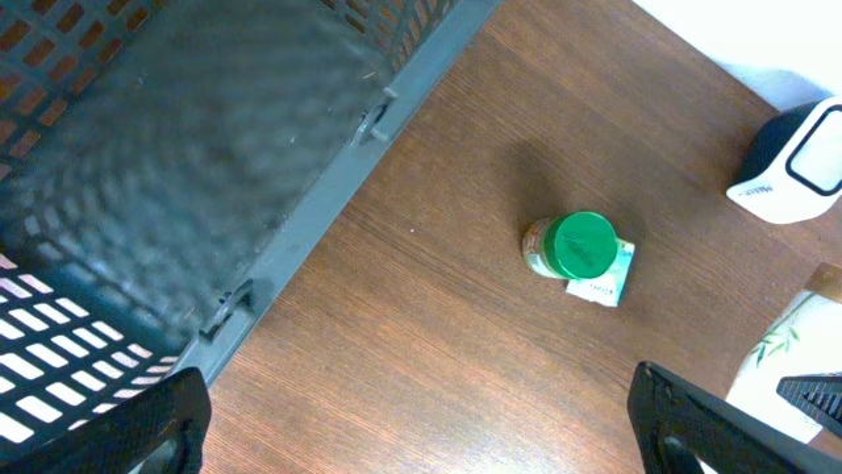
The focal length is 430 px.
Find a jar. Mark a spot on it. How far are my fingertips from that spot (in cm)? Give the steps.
Where the fingertips would meet: pixel (418, 389), depth: about 9.5 cm
Jar: pixel (571, 245), depth: about 40.7 cm
Forward = object depth - fingertip depth = 40.7 - 9.5 = 31.2 cm
Right of the fingertips: about 14.3 cm
Down from the fingertips: about -2.6 cm
Distance = sqrt(forward^2 + right^2 + down^2) = sqrt(31.2^2 + 14.3^2 + (-2.6)^2) = 34.4 cm
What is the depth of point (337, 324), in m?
0.450
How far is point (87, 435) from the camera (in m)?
0.066
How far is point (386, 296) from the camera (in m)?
0.460
